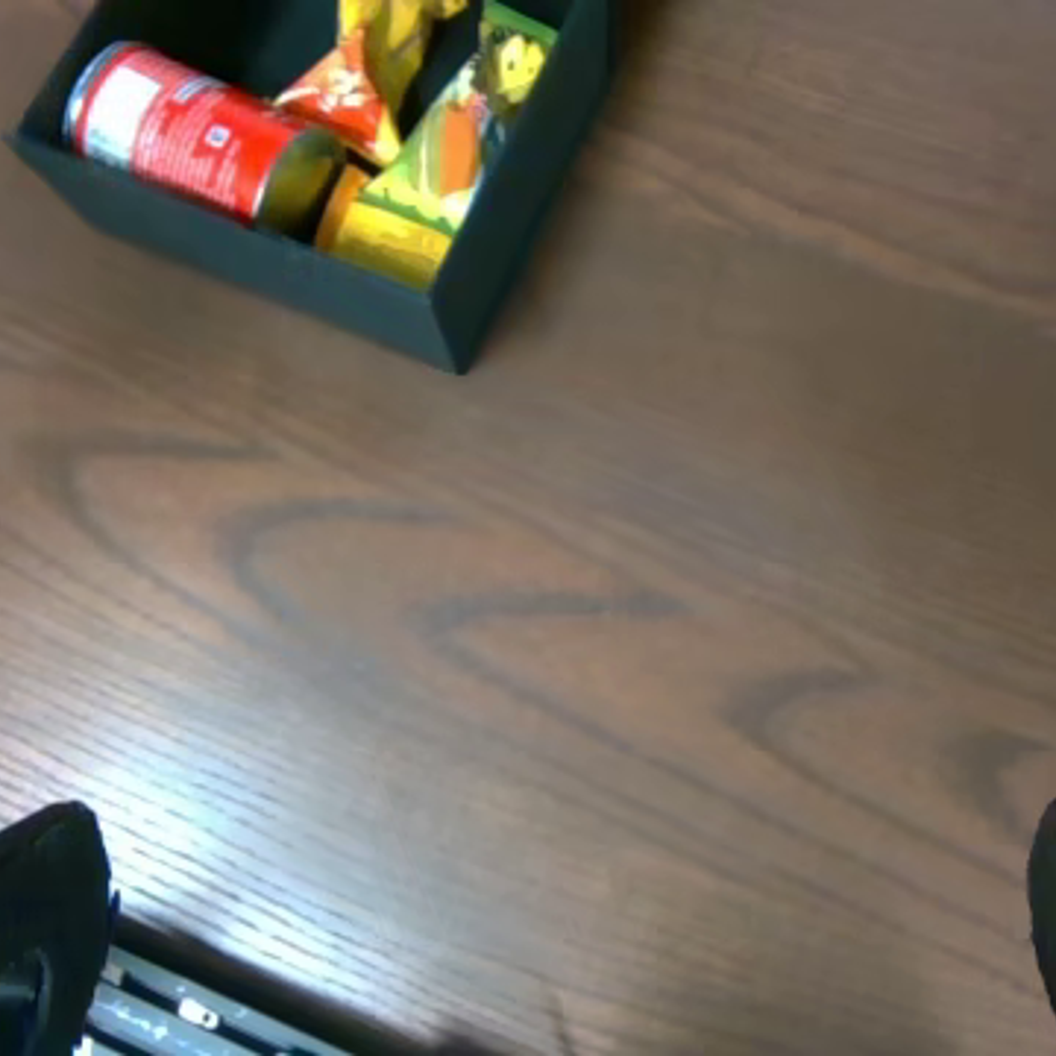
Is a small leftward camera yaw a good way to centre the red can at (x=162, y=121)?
yes
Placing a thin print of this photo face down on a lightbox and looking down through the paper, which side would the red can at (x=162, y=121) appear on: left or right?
right
